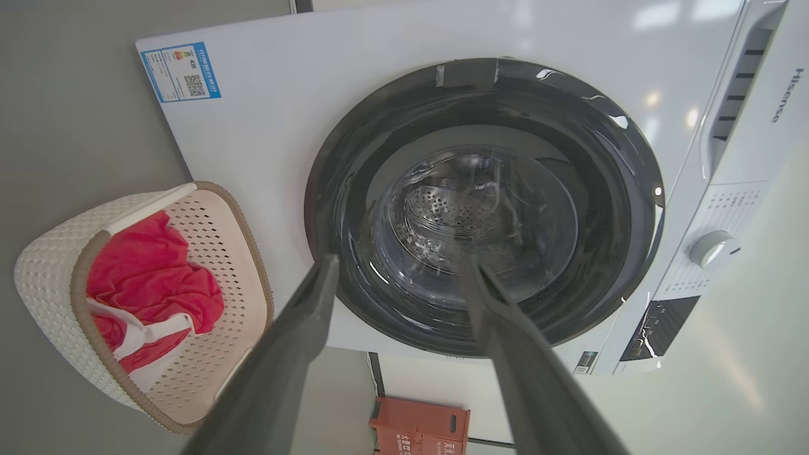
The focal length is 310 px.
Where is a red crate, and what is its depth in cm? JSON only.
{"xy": [420, 426], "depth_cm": 135.8}
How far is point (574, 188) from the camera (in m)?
0.382
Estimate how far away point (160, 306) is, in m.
0.398
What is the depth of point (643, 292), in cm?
45.2
